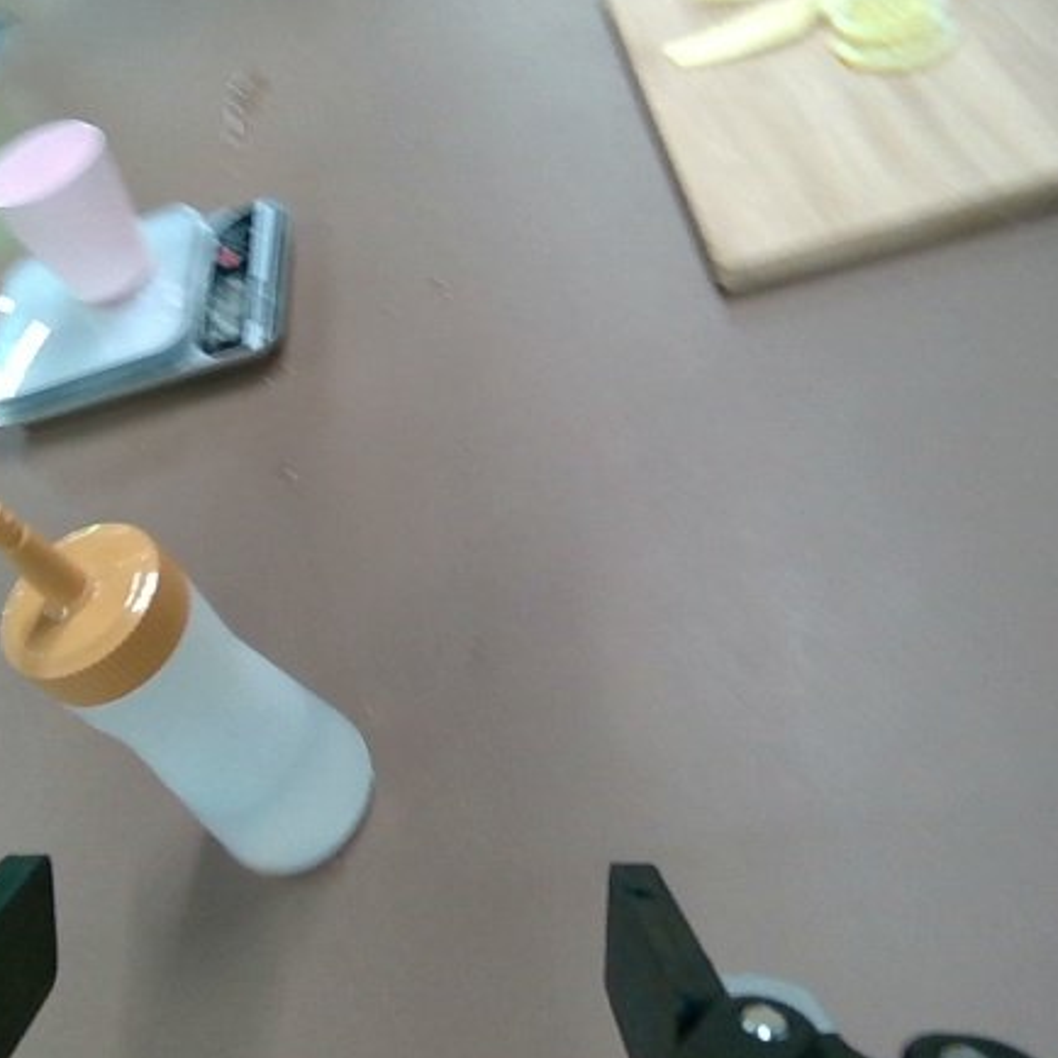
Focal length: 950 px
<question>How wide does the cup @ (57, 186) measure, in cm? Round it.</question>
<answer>Approx. 7 cm.</answer>
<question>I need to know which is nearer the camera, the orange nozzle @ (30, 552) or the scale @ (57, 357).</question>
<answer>The orange nozzle.</answer>
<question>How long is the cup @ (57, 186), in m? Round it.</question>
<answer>Approx. 0.11 m.</answer>
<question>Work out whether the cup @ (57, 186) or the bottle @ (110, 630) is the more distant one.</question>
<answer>The cup.</answer>
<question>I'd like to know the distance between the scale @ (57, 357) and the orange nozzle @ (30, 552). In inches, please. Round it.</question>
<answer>Approx. 14 in.</answer>
